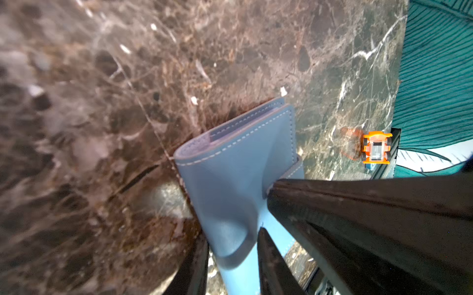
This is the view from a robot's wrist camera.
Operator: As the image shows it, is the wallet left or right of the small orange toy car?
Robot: left
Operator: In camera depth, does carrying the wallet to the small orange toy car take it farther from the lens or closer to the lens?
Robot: farther
